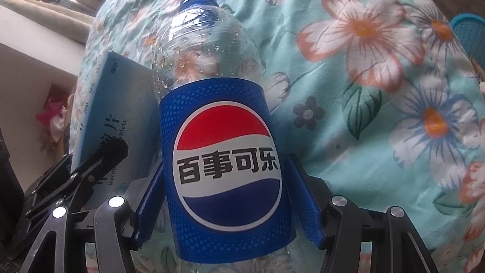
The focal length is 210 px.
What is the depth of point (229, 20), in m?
0.129
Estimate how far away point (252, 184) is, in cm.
8.7
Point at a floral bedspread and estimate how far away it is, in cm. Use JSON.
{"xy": [401, 118], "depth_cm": 7.8}
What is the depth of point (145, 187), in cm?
9.1
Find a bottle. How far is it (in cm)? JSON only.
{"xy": [222, 242], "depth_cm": 7.8}
